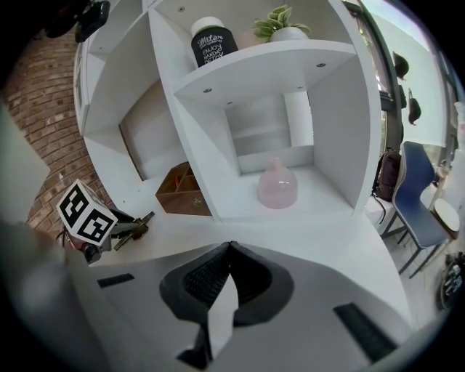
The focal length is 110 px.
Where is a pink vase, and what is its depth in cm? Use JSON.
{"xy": [277, 185], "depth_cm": 17.6}
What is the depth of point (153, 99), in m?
0.404
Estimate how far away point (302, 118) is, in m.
0.312
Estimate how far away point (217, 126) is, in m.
0.239
